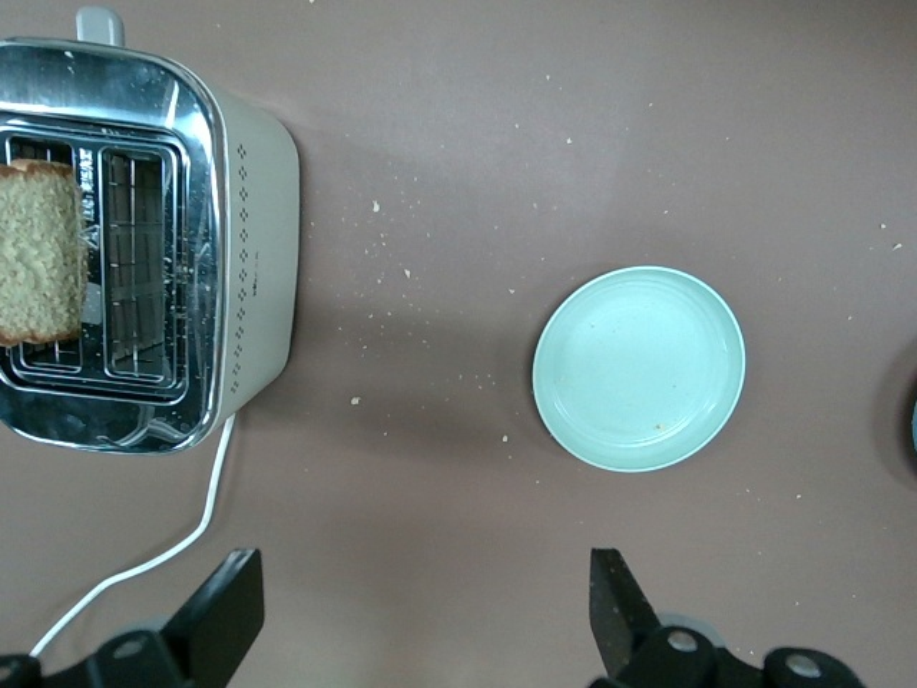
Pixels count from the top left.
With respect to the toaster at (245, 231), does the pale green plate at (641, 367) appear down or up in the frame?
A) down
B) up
A
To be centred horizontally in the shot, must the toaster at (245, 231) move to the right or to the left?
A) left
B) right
B
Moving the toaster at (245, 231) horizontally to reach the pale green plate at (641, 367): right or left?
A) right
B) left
A
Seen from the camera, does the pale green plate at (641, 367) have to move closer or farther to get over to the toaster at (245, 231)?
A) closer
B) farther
A
